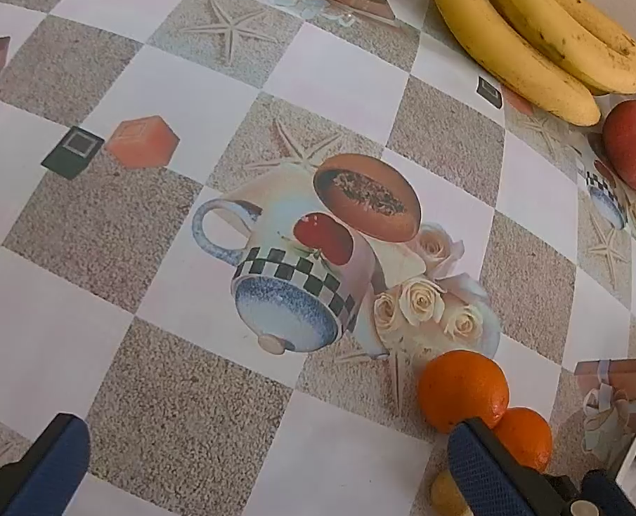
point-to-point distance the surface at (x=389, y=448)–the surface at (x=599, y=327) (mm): 154
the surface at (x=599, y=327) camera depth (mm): 214
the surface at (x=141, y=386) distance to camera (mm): 139
